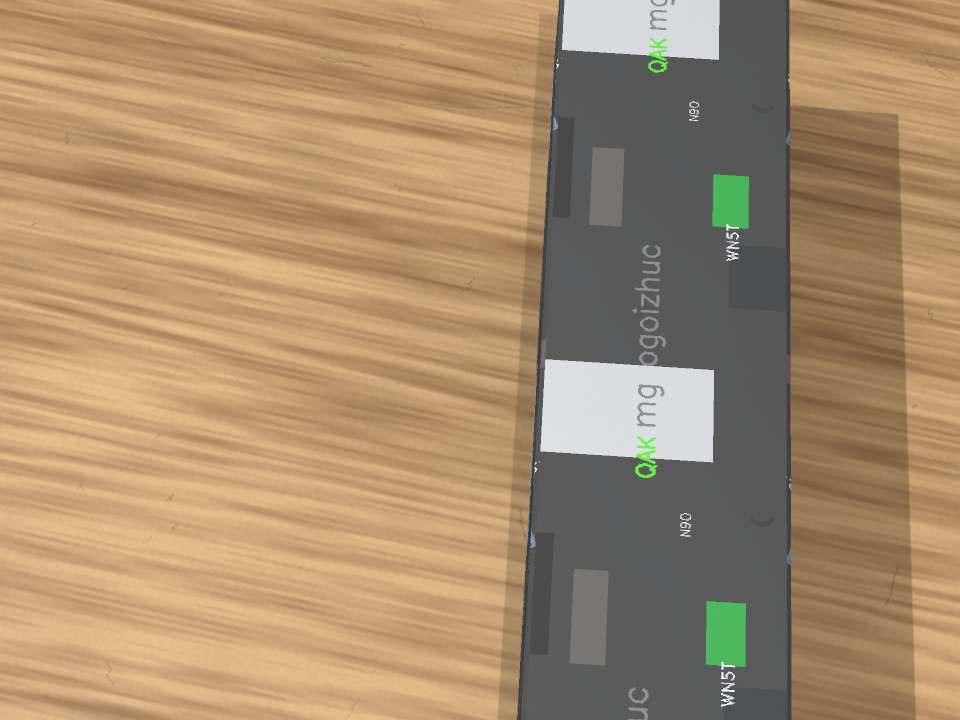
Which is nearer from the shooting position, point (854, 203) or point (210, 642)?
point (210, 642)

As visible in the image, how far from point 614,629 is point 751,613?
0.073 feet

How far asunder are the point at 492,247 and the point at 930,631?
0.366 ft

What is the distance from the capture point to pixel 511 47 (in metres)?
0.552

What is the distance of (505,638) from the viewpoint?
48.2 centimetres

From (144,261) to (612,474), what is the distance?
0.378ft

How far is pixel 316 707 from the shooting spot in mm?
474

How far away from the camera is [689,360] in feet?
1.534

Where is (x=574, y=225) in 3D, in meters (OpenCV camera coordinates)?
(0.017, -0.024, 0.482)

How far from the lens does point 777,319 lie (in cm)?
47.2

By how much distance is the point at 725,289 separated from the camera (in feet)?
1.560

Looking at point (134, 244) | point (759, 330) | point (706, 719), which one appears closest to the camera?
point (706, 719)

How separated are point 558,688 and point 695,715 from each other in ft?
0.072

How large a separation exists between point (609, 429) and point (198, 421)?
0.280 ft

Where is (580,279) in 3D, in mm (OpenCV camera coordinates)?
(17, -14, 476)

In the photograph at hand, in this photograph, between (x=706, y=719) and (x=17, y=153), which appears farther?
(x=17, y=153)

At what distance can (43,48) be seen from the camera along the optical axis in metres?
0.549

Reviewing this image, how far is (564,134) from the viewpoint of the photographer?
0.492 metres

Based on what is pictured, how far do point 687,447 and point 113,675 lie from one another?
10.7 cm

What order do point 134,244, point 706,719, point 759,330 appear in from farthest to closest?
point 134,244, point 759,330, point 706,719

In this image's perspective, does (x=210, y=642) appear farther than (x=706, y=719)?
Yes

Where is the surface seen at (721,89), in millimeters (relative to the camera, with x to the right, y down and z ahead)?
(44, -49, 499)

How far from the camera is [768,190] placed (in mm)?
487
